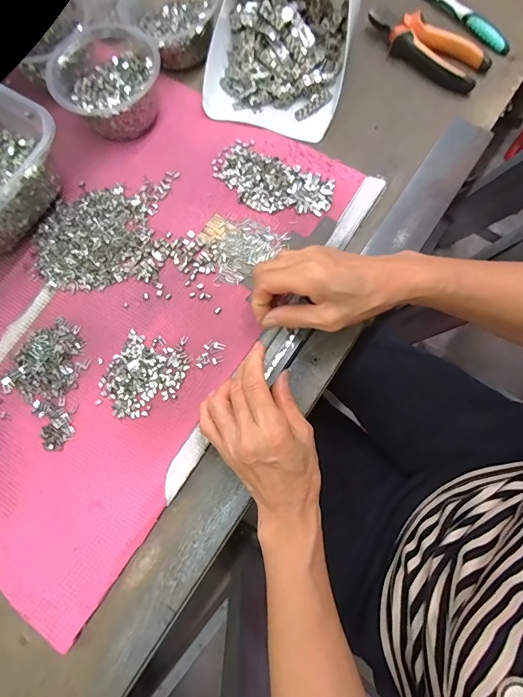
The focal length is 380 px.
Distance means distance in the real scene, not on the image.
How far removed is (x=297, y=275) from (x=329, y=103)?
0.864 feet

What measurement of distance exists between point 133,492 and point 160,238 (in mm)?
255

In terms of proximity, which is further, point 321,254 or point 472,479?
point 472,479

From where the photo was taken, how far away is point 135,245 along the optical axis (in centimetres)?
40.7

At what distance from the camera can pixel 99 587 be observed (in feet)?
1.073

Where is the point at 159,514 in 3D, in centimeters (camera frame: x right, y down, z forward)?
(-9.1, 14.9, 34.5)

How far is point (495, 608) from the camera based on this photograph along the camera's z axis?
0.248 m

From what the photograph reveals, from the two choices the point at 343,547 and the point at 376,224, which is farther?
the point at 343,547

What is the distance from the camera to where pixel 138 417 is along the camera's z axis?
0.363 m

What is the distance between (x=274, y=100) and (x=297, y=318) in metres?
0.286

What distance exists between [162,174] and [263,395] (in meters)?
0.288

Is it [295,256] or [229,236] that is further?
[229,236]

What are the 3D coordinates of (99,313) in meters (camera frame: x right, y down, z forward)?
(-0.167, -0.036, 0.395)

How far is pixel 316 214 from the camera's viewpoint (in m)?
0.406

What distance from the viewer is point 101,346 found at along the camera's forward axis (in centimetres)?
38.4

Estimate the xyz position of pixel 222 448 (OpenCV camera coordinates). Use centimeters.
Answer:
(-3.3, 8.3, 32.0)

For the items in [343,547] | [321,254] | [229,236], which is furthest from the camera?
[343,547]

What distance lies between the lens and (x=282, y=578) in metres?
0.298

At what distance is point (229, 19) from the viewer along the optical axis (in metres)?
0.447

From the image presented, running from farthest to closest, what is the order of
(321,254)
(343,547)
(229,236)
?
(343,547)
(229,236)
(321,254)

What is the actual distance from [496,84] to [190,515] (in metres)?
0.583

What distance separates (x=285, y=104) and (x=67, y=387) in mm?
392

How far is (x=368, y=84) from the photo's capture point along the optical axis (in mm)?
459
